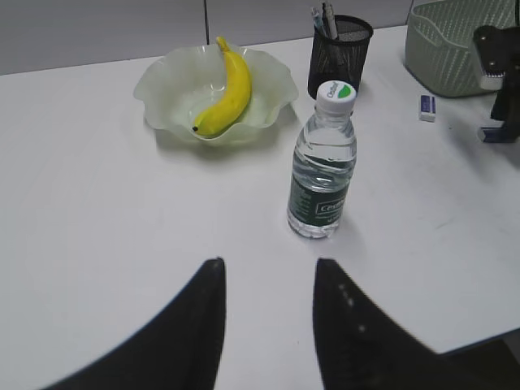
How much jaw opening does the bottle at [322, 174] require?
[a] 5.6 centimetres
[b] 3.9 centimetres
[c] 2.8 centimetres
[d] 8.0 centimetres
[a] 5.6 centimetres
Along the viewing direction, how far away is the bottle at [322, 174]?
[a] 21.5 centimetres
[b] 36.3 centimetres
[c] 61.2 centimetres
[b] 36.3 centimetres
